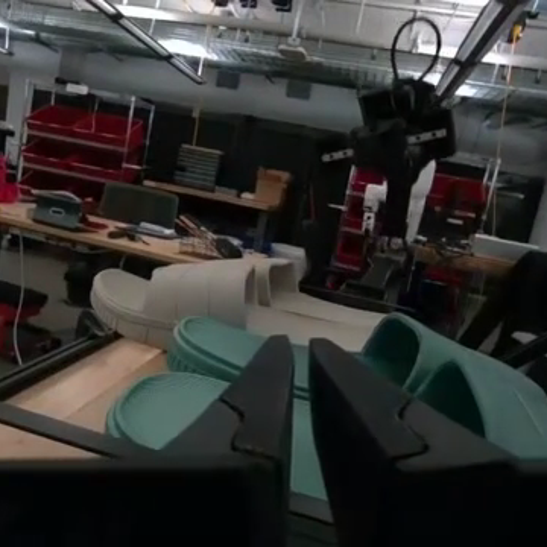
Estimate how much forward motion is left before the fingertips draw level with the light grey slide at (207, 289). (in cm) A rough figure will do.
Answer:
23
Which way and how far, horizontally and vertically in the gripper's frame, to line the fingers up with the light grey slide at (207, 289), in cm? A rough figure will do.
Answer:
left by 5, down by 7
